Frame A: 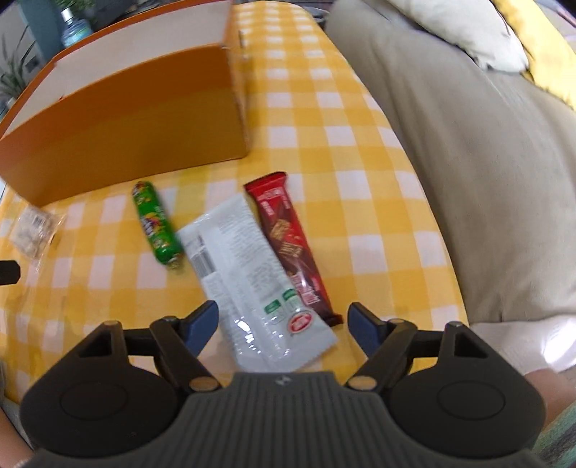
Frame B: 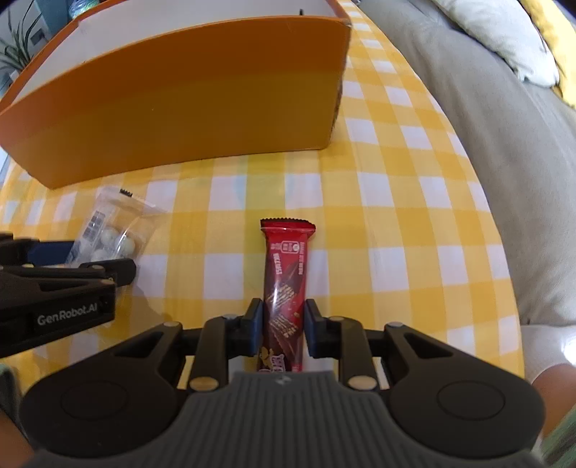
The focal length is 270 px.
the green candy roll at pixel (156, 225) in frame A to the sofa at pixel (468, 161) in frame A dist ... 38 centimetres
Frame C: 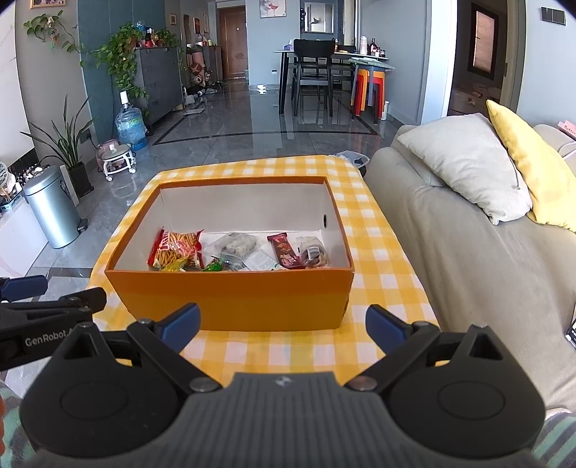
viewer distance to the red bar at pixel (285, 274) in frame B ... 14 centimetres
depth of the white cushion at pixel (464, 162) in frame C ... 59 centimetres
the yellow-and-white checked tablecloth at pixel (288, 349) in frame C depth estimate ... 32 centimetres
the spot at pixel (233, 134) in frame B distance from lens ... 19 centimetres
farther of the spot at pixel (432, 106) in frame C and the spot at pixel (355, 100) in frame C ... the spot at pixel (355, 100) in frame C
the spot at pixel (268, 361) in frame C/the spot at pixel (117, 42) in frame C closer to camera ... the spot at pixel (268, 361) in frame C
